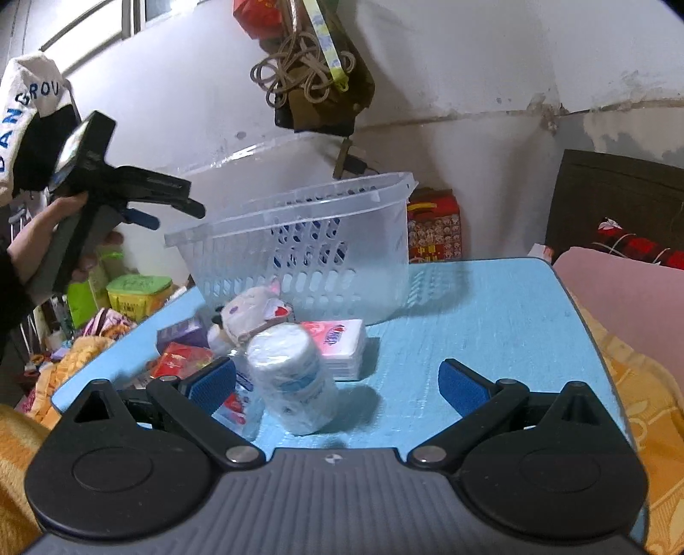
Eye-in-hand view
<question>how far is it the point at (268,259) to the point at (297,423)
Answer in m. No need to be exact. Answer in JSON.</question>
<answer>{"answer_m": 0.17}</answer>
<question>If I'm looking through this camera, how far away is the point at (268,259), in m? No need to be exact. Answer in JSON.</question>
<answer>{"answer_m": 0.31}</answer>
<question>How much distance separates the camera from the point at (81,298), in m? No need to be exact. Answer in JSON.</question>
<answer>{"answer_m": 0.95}</answer>
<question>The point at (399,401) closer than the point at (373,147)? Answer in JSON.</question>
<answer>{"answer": true}</answer>
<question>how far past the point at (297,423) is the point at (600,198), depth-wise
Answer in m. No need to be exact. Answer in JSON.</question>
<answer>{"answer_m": 0.53}</answer>
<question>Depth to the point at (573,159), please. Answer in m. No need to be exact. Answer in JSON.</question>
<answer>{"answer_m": 0.84}</answer>
